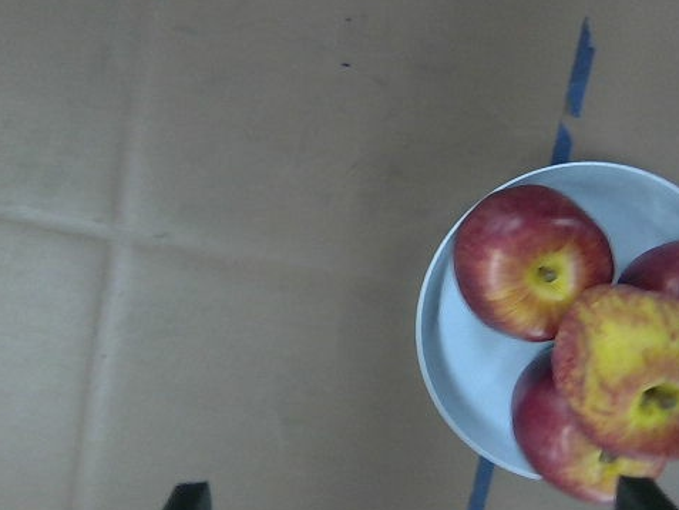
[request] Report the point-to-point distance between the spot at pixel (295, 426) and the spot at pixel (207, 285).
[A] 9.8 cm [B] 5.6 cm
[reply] A
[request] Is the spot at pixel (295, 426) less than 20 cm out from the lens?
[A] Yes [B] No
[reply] B
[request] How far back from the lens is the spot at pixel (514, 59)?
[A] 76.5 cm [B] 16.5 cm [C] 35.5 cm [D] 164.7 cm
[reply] C
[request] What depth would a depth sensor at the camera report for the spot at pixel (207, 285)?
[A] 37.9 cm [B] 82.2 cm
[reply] A
